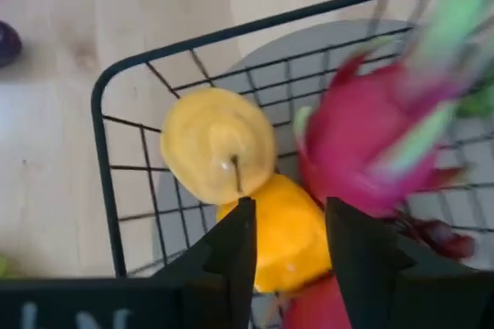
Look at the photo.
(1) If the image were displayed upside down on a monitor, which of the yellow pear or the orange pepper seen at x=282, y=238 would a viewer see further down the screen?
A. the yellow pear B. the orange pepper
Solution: A
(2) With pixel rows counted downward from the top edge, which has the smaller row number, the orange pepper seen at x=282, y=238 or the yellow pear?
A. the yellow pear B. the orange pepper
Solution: A
